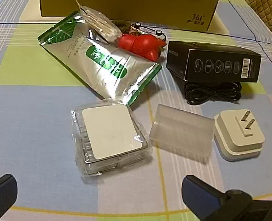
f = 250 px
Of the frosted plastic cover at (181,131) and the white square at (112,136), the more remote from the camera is the frosted plastic cover.
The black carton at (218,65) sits 12.8 inches from the camera.
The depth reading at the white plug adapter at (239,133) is 11.4 inches.
